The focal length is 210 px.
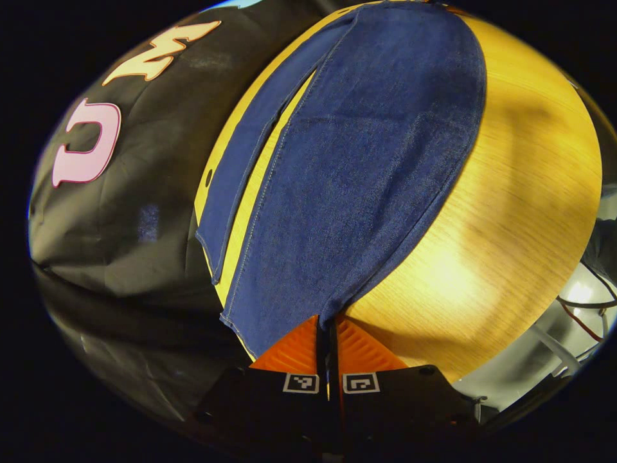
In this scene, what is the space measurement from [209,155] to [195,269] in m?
0.538

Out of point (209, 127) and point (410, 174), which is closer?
point (410, 174)

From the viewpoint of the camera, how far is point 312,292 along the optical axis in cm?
15.8

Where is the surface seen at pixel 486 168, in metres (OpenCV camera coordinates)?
(0.091, -0.038, 0.072)

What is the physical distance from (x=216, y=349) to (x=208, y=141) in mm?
770

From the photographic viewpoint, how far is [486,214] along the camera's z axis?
7.3cm

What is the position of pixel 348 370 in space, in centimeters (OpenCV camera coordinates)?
(1.6, 6.9, 7.0)

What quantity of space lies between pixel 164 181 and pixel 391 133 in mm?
726

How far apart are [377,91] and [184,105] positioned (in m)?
0.637

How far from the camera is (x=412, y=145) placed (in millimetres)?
103

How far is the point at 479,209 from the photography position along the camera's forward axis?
0.252 ft

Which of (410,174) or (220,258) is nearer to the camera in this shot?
(410,174)

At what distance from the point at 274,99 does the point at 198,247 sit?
71.6 centimetres

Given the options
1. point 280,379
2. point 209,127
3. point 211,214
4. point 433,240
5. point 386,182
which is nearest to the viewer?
point 280,379

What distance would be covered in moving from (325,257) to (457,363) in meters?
0.124

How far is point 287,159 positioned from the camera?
210mm

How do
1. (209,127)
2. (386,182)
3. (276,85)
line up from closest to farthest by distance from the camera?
1. (386,182)
2. (276,85)
3. (209,127)

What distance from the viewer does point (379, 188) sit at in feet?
0.397

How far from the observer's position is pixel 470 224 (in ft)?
0.265

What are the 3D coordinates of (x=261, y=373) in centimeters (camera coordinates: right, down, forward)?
(-2.1, 6.5, 6.3)

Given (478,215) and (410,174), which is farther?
(410,174)

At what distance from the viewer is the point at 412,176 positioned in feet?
0.346

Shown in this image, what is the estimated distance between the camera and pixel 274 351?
0.091 m
